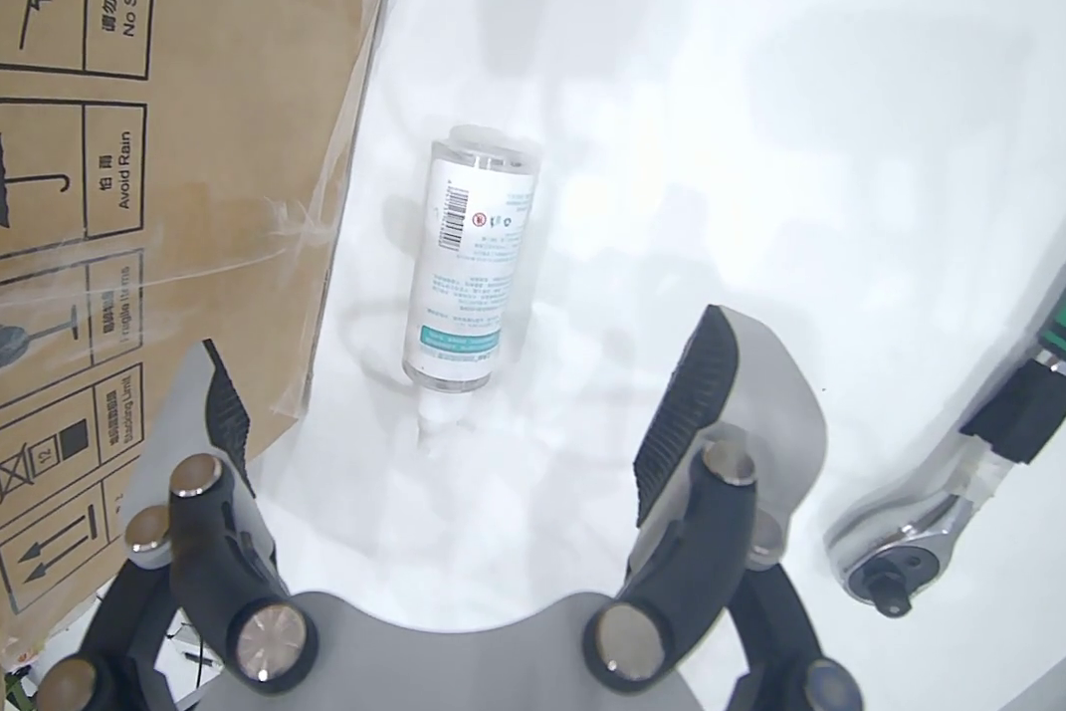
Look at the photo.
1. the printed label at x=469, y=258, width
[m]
0.036 m
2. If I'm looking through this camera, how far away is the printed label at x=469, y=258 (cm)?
17.5 cm
